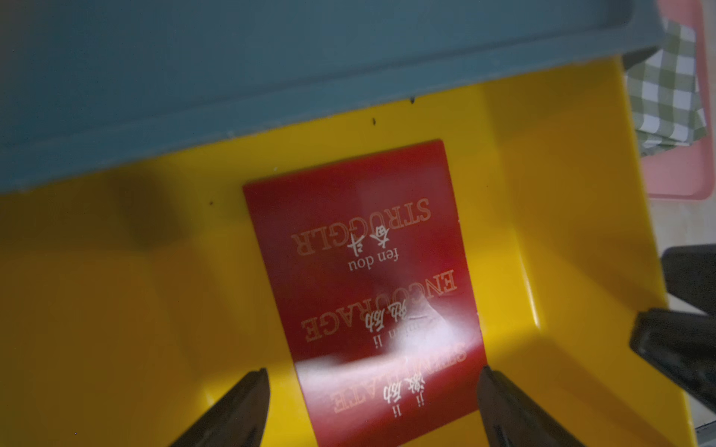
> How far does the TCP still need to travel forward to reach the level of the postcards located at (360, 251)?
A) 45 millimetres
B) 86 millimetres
A
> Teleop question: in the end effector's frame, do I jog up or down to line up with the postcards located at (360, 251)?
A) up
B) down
A
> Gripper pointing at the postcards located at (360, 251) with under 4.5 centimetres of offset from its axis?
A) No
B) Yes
B
